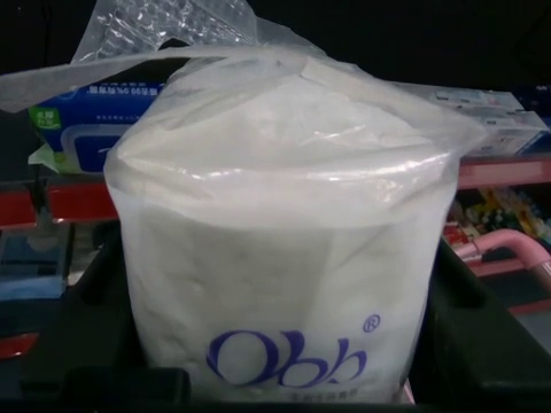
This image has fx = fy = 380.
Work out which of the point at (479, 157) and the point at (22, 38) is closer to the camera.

point at (22, 38)

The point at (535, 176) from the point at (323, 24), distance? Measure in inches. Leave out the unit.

15.7

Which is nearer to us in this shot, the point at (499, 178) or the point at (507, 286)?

point at (499, 178)

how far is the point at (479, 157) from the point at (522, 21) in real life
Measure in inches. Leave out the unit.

16.8

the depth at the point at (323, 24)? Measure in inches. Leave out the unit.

25.2

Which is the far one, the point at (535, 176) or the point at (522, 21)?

point at (522, 21)

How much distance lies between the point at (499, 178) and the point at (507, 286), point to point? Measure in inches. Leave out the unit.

29.1

